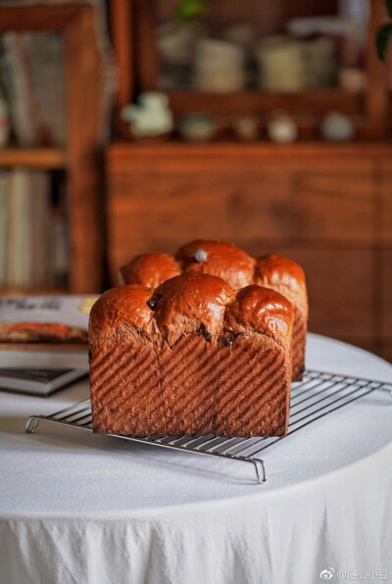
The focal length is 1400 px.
**Question:** Looking at this photo, would you say the spot at (270, 265) is nearer to the camera than the spot at (284, 461)?
A: No
B: Yes
**Answer:** A: No

**Question:** How far away does the loaf of bread @ (191, 360) sit from the point where this was shot?
A: 3 feet
B: 11 feet
C: 5 feet
D: 7 feet
**Answer:** C: 5 feet

**Question:** Along the viewing direction, how far away is the spot at (243, 405)?
A: 2 feet
B: 5 feet
C: 9 feet
D: 3 feet
**Answer:** B: 5 feet

